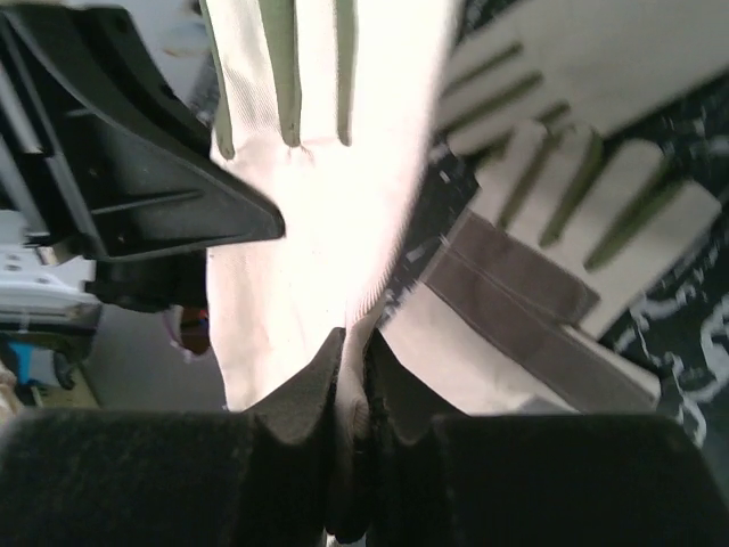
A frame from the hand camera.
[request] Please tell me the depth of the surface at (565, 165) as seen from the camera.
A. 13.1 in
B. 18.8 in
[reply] A
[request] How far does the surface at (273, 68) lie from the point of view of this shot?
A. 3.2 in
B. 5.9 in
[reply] B
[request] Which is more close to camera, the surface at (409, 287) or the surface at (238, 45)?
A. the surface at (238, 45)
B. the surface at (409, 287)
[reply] A
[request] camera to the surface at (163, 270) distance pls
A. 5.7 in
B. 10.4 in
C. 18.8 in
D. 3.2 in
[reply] C
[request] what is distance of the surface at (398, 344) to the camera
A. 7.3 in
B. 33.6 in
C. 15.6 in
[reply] C
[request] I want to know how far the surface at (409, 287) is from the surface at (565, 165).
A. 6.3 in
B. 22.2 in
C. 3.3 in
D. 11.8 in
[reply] A
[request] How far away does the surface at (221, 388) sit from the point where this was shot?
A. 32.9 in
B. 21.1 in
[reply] B
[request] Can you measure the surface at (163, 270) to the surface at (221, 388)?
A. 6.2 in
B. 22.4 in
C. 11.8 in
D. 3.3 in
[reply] A
